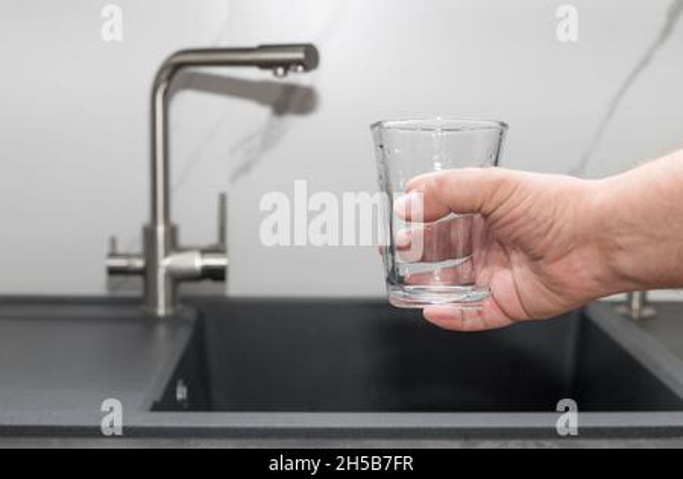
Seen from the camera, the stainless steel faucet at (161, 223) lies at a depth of 1.6 m.
